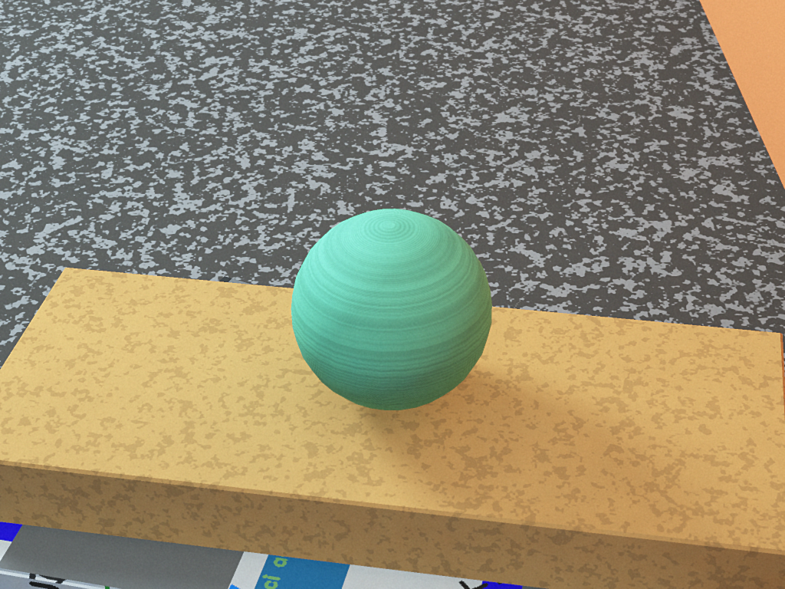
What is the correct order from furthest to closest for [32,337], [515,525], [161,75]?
[161,75], [32,337], [515,525]

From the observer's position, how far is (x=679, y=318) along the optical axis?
584mm

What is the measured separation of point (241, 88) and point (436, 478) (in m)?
0.42

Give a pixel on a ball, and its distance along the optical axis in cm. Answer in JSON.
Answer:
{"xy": [391, 309], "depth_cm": 36.5}

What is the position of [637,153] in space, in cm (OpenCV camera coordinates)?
(11.7, -6.7, 69.0)

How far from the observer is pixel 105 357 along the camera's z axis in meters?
0.42

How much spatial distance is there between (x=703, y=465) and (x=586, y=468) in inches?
1.22

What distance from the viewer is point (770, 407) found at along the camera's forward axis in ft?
1.31

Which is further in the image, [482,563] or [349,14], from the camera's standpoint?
[349,14]

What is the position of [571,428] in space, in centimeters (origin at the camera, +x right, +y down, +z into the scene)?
(4.9, 3.6, 39.3)

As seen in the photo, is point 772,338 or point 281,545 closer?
point 281,545

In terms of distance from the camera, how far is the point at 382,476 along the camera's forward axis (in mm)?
379

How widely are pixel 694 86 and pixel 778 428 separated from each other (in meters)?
0.39

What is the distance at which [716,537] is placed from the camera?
1.177 ft

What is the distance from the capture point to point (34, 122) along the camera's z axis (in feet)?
2.39

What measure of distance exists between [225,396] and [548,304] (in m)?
0.22

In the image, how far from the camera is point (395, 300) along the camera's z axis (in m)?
0.36

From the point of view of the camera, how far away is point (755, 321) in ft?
1.91
